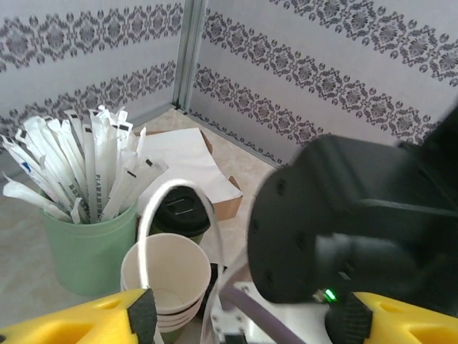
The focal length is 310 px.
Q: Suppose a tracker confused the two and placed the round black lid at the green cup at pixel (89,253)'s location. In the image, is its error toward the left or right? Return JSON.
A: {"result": "left"}
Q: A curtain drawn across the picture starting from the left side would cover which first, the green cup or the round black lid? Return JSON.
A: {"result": "the green cup"}
